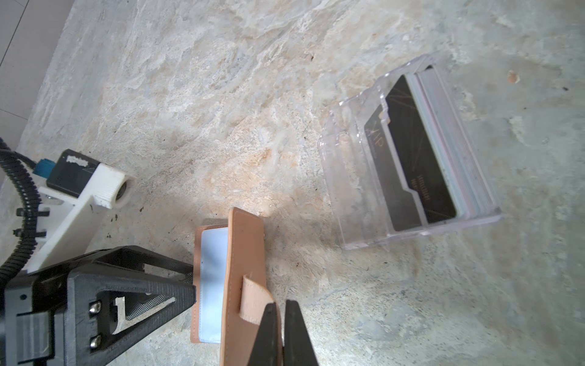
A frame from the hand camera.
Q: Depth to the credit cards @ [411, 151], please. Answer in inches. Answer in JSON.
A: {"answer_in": 5.1}
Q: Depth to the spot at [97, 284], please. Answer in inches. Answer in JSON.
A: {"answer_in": 5.7}
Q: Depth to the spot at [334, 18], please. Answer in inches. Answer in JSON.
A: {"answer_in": 9.4}
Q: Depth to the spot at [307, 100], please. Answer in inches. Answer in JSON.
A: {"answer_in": 9.0}
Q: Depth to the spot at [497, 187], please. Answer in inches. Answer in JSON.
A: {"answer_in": 6.3}
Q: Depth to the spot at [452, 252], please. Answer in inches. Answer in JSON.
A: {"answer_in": 6.4}
